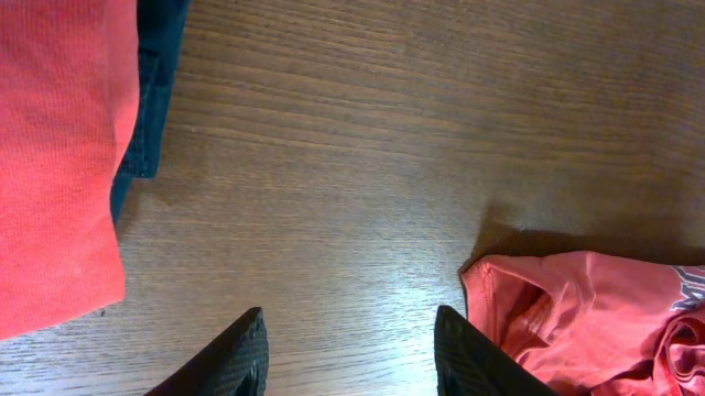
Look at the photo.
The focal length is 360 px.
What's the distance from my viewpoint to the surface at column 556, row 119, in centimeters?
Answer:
21.8cm
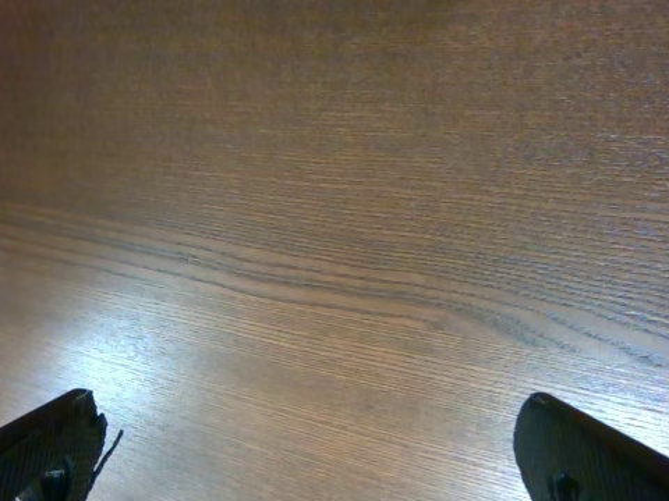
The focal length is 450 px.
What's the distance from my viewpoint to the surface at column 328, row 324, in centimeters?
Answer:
25.6cm
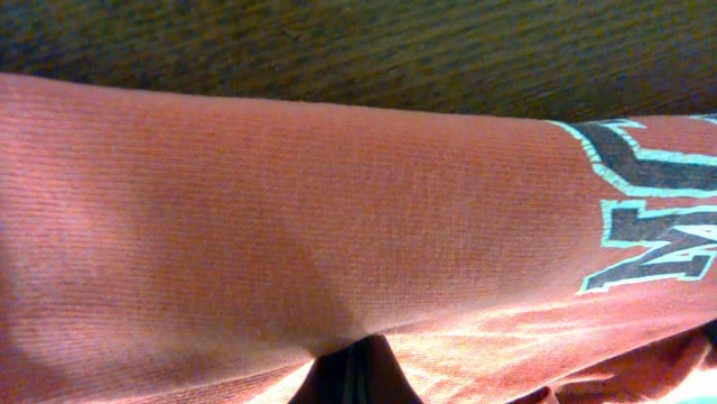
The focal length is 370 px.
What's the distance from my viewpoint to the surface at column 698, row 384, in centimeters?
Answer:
14.5cm
